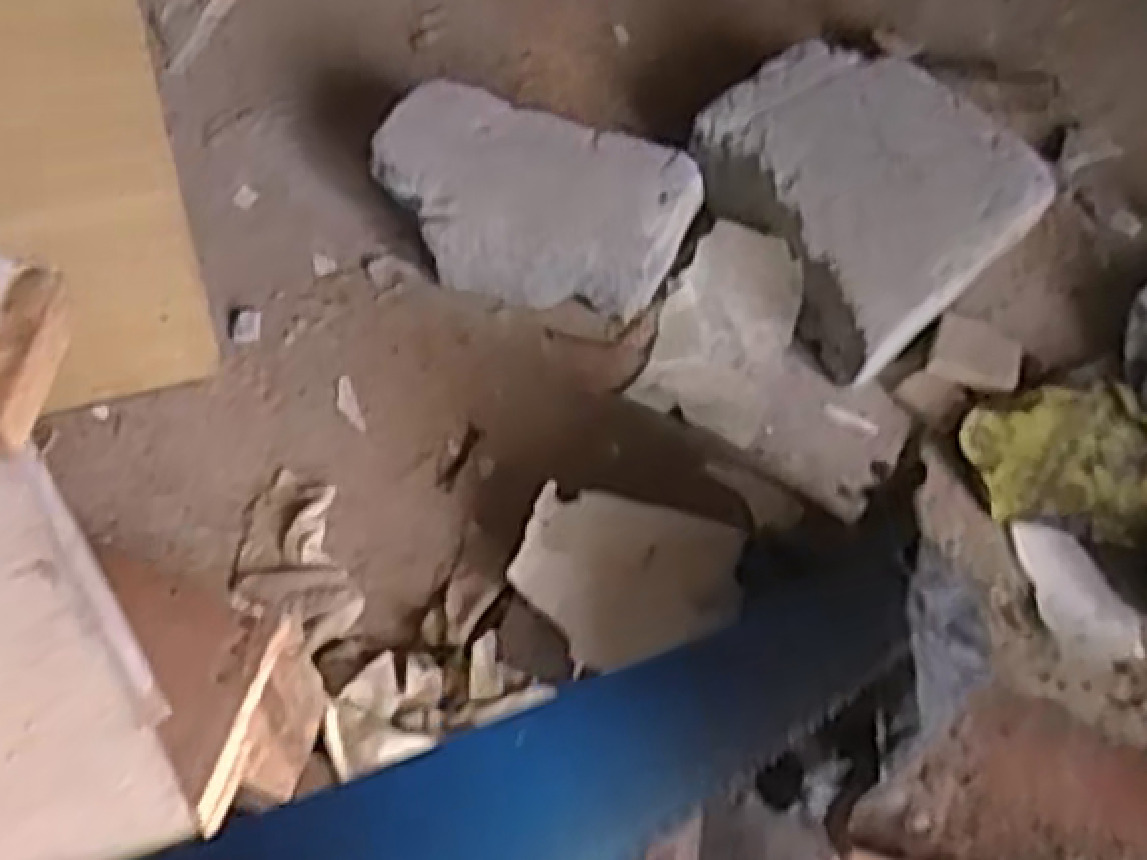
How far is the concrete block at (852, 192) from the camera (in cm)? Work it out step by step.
Opposite edges: (731, 87), (946, 311)
True size ≈ 21.1 cm
Size in pixels = √((946 − 731)² + (311 − 87)²) = 310 px
Focal length ≈ 1280 px
Distance = focal length × true size ÷ size in pixels = 1280 × 21.1 ÷ 310 = 87.1 cm
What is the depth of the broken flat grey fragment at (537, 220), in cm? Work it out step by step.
Opposite edges: (369, 154), (681, 251)
True size ≈ 22.2 cm
Size in pixels = √((681 − 369)² + (251 − 154)²) = 327 px
Distance = focal length × true size ÷ size in pixels = 1280 × 22.2 ÷ 327 = 86.9 cm
